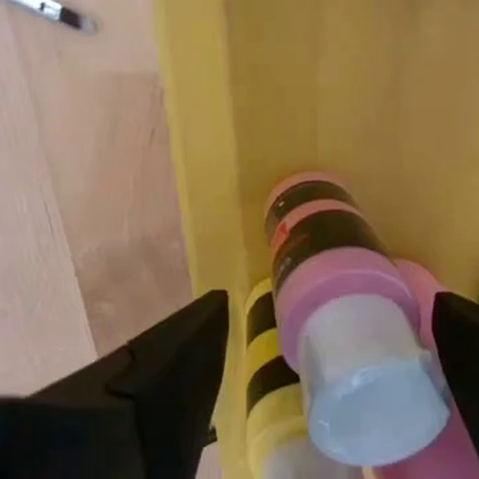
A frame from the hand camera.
After a horizontal flip of the picture, would the yellow bottle near (266, 359) sit further to the left or right than the pink bottle near (343, 334)?
1) left
2) right
-> 2)
Using pixel coordinates with the origin at the top-left corner, does the pink bottle near (343, 334) have a larger x value than the yellow bottle near (266, 359)?
1) yes
2) no
-> 1)
